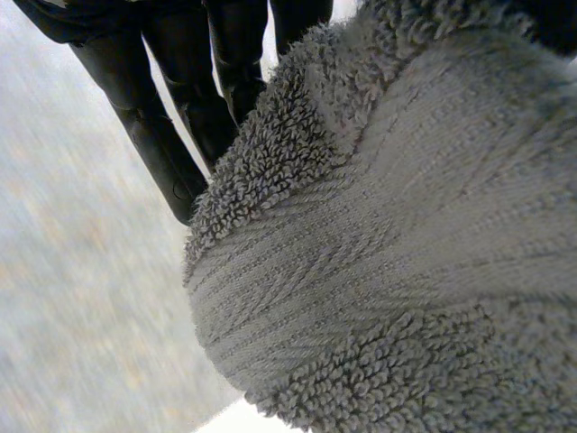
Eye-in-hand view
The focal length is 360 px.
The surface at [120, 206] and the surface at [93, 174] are 71 mm apart.
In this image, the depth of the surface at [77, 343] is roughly 627 mm.
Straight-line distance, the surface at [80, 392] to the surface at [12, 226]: 312 mm.
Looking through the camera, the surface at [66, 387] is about 618 mm away.
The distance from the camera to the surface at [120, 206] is 649 mm.
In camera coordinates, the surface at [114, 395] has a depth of 640 mm.
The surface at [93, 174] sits 625 mm from the camera.
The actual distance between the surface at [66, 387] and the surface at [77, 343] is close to 77 mm.
